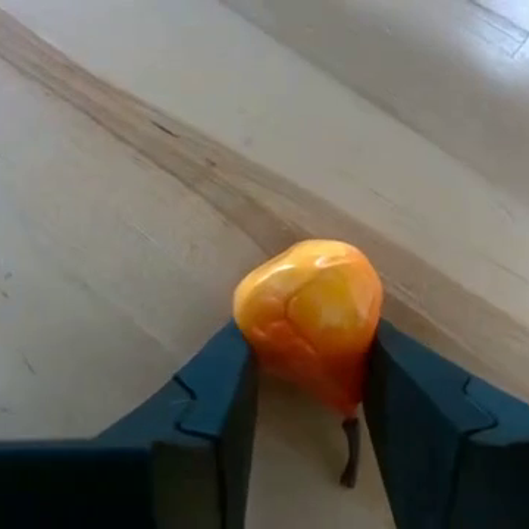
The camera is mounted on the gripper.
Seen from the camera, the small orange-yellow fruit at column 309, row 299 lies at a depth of 9.0 cm.
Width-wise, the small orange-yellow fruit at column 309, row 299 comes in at 2.8 cm.
